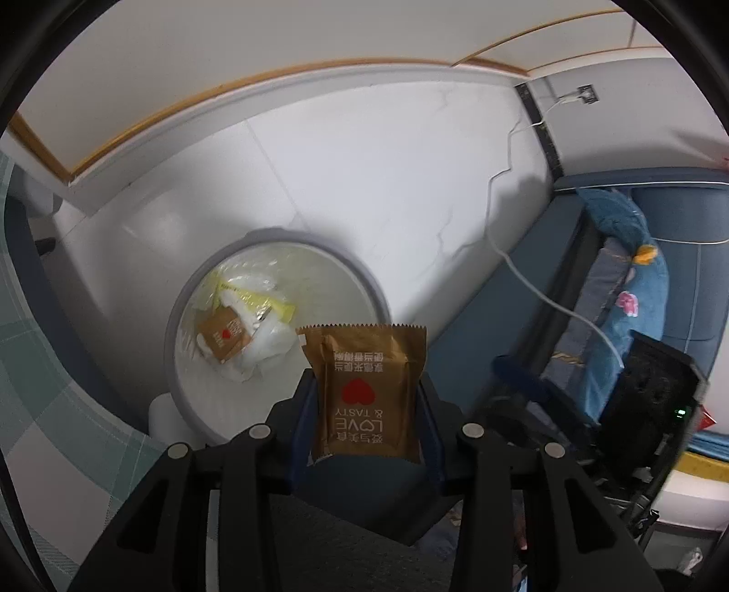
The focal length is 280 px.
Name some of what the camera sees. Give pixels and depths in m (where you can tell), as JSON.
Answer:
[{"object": "white baseboard", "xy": [273, 98], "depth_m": 0.340}, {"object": "floor", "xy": [374, 173], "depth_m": 0.513}, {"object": "blue sofa", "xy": [674, 254]}, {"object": "wall socket", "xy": [585, 93]}, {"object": "white cable", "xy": [525, 280]}, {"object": "blue floral blanket", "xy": [638, 291]}]

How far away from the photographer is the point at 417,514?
0.271 m

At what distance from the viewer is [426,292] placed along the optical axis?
605mm

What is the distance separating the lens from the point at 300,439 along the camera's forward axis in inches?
2.92

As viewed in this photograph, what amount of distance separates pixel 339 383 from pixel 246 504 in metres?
0.063

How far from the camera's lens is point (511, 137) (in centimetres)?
79.9

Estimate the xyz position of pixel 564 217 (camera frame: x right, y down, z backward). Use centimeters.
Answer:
(64.6, -29.7, -69.6)

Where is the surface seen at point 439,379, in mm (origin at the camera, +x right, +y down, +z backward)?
(132, 120, -463)

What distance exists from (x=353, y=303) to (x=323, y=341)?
18.3 centimetres

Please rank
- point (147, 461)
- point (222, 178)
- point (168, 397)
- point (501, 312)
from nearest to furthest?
point (147, 461) < point (168, 397) < point (222, 178) < point (501, 312)

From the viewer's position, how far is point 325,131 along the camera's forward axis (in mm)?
449

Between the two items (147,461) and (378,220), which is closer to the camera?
(147,461)

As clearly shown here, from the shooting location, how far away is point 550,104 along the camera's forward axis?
0.790 metres

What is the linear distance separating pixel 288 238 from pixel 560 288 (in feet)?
1.736

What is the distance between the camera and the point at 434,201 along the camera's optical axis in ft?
1.975

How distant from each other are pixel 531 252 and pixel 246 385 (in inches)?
28.91

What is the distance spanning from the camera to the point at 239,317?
1.217 ft

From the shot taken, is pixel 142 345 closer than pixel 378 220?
Yes
